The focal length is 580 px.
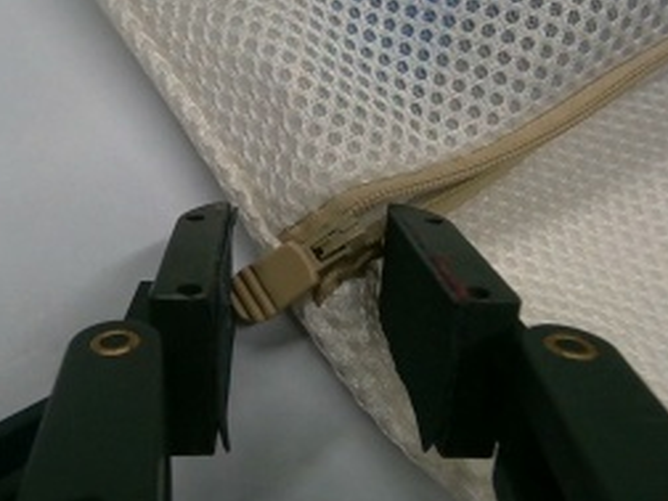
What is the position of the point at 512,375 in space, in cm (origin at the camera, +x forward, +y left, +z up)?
(7.2, -2.1, -1.5)

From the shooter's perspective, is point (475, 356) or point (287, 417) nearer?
point (475, 356)

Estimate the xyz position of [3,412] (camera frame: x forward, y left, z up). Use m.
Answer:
(0.092, 0.056, -0.028)

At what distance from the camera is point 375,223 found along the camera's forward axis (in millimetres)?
101

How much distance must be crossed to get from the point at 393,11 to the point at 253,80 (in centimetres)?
3.4

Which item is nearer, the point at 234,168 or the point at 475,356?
the point at 475,356

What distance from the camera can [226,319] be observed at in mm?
84

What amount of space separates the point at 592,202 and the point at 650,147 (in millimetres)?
25

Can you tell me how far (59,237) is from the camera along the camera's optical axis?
0.108 metres

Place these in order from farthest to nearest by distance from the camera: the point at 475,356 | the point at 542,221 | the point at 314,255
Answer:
the point at 542,221 > the point at 314,255 > the point at 475,356

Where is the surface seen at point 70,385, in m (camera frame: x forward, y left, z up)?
(0.059, 0.028, -0.014)

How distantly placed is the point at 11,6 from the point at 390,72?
96 millimetres

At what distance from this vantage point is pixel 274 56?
4.27 inches

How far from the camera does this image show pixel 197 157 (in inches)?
4.46

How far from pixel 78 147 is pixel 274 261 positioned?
58 mm

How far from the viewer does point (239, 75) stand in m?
0.108

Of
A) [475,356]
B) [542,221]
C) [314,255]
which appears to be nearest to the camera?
[475,356]

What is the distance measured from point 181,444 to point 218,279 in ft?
0.073

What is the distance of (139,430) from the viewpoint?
0.179 ft

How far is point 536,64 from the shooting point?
4.50 inches

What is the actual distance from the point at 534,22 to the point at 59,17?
109 millimetres

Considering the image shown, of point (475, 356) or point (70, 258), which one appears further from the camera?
point (70, 258)

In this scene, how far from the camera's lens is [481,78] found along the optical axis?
0.381 ft
